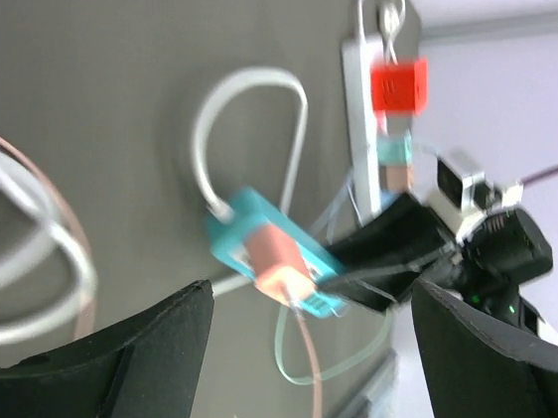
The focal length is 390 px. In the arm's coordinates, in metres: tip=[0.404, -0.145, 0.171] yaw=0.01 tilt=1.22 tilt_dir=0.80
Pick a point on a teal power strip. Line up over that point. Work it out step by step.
Teal power strip: at (255, 211)
Going straight down, the gripper lands at: (83, 255)
Gap right in the picture ≈ 0.092 m
Gap up in the picture ≈ 0.020 m
Picture right, in the arm's axes = (cos(yaw), sin(yaw)) = (cos(0.01), sin(0.01)) = (1.000, 0.010)
Picture up, in the arm's axes = (-sin(yaw), cos(yaw)) = (-0.010, 1.000)
Move = gap right · picture right + gap up · picture up = 0.092 · (1.000, 0.010) + 0.020 · (-0.010, 1.000) = (0.092, 0.021) m
Target = tip + move = (0.404, -0.145) + (0.092, 0.021) = (0.496, -0.124) m
Distance to move = √(0.092² + 0.021²) = 0.094 m
Lined up before moving (within 0.02 m)? 0.094 ≥ 0.02, so no
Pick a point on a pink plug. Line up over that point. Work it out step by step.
Pink plug: at (277, 262)
Going straight down, the gripper lands at: (83, 255)
Gap right in the picture ≈ 0.074 m
Gap up in the picture ≈ -0.010 m
Picture right, in the arm's axes = (cos(yaw), sin(yaw)) = (cos(0.01), sin(0.01)) = (1.000, 0.010)
Picture up, in the arm's axes = (-sin(yaw), cos(yaw)) = (-0.010, 1.000)
Move = gap right · picture right + gap up · picture up = 0.074 · (1.000, 0.010) + (-0.010) · (-0.010, 1.000) = (0.074, -0.009) m
Target = tip + move = (0.404, -0.145) + (0.074, -0.009) = (0.478, -0.154) m
Distance to move = √(0.074² + (-0.009)²) = 0.075 m
Lined up before moving (within 0.02 m)? 0.075 ≥ 0.02, so no
